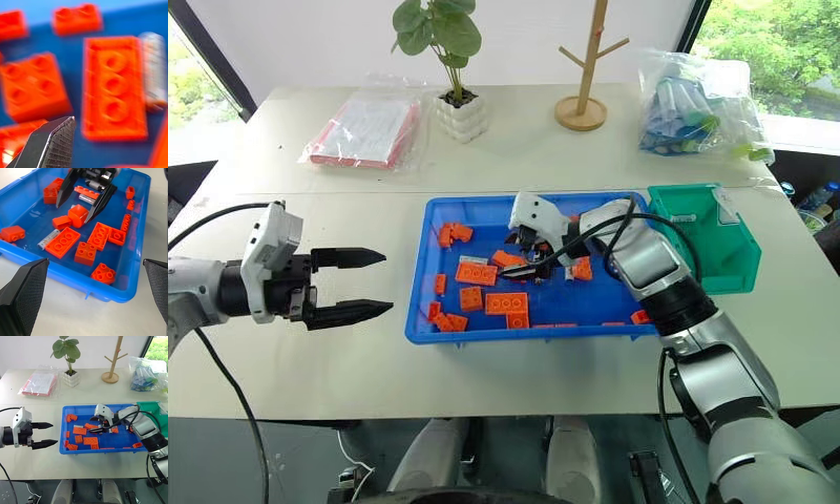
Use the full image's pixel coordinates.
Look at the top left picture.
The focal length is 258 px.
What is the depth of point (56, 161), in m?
0.079
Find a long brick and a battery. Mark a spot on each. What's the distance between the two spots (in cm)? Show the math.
Long brick: at (113, 88), depth ≈ 14.9 cm
Battery: at (155, 69), depth ≈ 15.5 cm
Offset in the image plane ≈ 2.8 cm
Depth offset = 15.5 - 14.9 = 0.6 cm
Straight-line distance = √(offset in the image plane² + depth offset²) = √(2.8² + 0.6²) = 2.9 cm
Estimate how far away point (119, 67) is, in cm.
15.3
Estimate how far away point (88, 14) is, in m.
0.174
